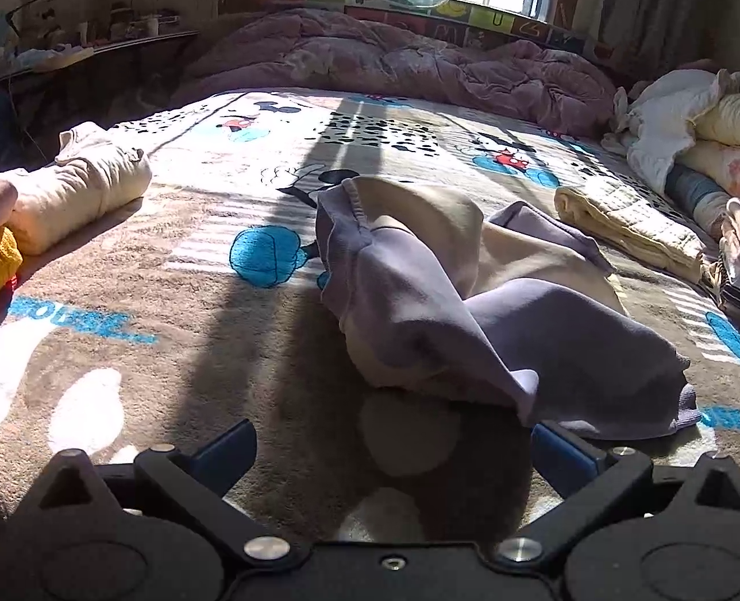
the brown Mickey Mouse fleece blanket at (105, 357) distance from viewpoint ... 11.3 in
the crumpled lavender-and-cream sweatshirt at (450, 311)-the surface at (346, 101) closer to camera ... the crumpled lavender-and-cream sweatshirt at (450, 311)
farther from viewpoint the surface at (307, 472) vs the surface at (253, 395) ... the surface at (253, 395)
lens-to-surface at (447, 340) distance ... 9.7 in
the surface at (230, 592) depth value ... 1.9 in
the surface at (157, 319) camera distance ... 12.9 in
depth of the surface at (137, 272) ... 14.8 in
